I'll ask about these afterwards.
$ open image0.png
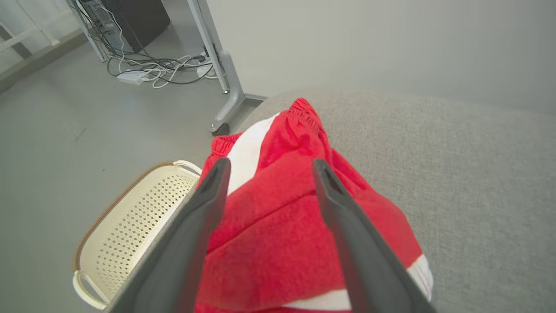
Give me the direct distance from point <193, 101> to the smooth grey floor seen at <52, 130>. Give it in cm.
84.8 cm.

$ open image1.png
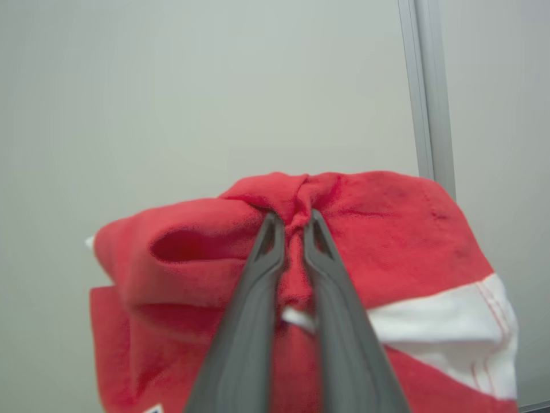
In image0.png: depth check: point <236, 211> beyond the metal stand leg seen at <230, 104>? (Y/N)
N.

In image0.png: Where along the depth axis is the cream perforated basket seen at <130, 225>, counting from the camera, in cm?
51.4 cm.

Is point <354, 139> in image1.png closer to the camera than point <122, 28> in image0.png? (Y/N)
Y.

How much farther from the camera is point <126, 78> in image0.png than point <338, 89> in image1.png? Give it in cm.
74.7 cm.

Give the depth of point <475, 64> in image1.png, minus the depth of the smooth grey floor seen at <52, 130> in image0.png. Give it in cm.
-64.8 cm.

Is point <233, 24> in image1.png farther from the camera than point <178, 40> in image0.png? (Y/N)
N.

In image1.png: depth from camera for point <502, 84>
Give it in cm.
43.7 cm.

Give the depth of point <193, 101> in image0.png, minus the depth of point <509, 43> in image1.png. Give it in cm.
54.1 cm.

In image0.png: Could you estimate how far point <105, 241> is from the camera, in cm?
47.9 cm.

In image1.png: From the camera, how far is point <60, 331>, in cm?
59.2 cm.

